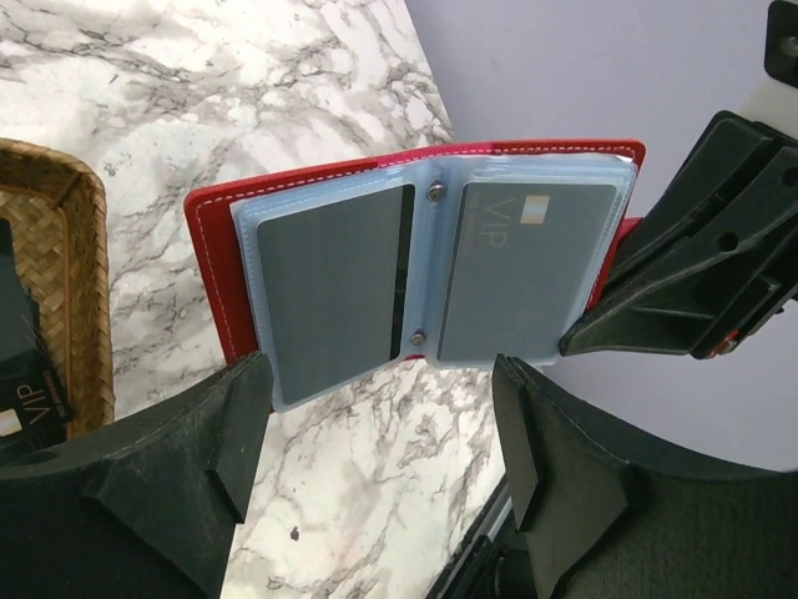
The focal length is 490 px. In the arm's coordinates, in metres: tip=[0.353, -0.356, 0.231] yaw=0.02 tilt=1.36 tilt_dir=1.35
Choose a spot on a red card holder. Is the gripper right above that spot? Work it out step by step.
Red card holder: at (208, 217)
Going straight down, the gripper lands at: (280, 390)
Offset right in the picture ≈ -0.051 m
Offset up in the picture ≈ 0.036 m
Picture right, in the arm's axes = (cos(yaw), sin(yaw)) = (cos(0.02), sin(0.02)) = (1.000, 0.020)
Picture up, in the arm's axes = (-sin(yaw), cos(yaw)) = (-0.020, 1.000)
Move = offset right × picture right + offset up × picture up = -0.051 × (1.000, 0.020) + 0.036 × (-0.020, 1.000) = (-0.052, 0.035) m
New position = tip + move = (0.353, -0.356) + (-0.052, 0.035) = (0.301, -0.321) m
Length of the move = √((-0.052)² + 0.035²) = 0.063 m
Lined up (within 0.02 m)? 0.063 ≥ 0.02, so no
